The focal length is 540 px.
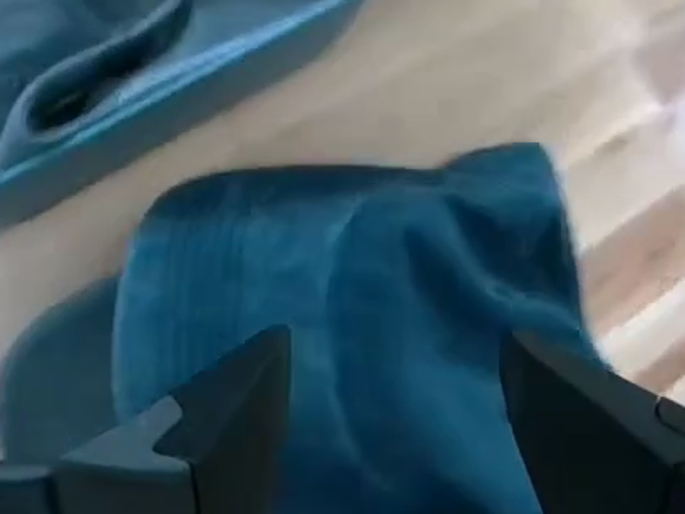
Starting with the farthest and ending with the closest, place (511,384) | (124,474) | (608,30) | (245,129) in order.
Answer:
(608,30) > (245,129) > (511,384) > (124,474)

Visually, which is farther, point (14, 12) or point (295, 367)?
point (14, 12)

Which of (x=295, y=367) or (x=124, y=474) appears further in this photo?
(x=295, y=367)

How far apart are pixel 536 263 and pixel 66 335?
0.686ft

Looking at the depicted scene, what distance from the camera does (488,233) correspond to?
0.227m

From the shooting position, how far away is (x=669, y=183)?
1.043 ft

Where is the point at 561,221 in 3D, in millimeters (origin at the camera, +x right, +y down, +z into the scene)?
(101, -16, 246)

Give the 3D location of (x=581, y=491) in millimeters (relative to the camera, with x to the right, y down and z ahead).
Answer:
(34, 34, 76)

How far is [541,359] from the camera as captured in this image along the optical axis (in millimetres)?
88

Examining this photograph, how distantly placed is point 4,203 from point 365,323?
0.146 m

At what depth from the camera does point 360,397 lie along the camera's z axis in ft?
0.651

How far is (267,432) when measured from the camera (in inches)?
3.32

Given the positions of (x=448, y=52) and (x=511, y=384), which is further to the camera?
(x=448, y=52)

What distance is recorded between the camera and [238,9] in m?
0.253

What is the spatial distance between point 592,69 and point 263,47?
215mm

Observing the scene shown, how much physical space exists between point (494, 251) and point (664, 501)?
17.5cm

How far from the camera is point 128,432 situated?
0.063 metres

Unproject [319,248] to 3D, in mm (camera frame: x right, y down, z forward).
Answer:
(-9, -3, 212)

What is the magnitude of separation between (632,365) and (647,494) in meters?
0.267

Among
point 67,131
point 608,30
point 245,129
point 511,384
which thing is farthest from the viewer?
point 608,30

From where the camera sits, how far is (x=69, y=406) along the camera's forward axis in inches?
8.93

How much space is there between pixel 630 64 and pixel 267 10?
0.729 ft

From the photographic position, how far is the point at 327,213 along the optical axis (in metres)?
0.222
